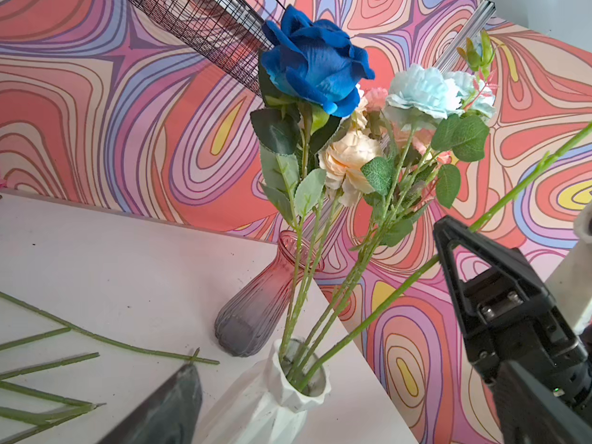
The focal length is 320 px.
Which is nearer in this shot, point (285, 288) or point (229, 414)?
point (229, 414)

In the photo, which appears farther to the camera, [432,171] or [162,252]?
[162,252]

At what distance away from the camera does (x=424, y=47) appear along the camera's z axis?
2.806 ft

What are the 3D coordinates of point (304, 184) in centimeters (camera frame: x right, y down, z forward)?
(0.9, -2.9, 25.3)

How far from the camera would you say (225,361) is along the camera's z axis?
0.59 m

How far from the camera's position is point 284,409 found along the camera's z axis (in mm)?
302

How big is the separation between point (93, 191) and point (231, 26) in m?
0.41

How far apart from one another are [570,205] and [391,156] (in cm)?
64.2

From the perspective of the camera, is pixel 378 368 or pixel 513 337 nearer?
pixel 513 337

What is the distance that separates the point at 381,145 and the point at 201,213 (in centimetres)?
65.3

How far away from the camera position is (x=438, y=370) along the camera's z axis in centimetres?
78.4

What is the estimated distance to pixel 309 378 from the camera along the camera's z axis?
1.079 ft

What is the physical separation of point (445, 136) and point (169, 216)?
707mm

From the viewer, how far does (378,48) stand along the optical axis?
0.80 m

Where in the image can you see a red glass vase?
(259, 307)

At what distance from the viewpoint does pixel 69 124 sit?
24.15 inches

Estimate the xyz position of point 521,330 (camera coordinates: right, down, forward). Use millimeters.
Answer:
(158, 71, 203)

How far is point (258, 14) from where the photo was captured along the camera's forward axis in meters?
0.59

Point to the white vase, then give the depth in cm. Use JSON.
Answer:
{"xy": [284, 390], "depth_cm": 29.2}
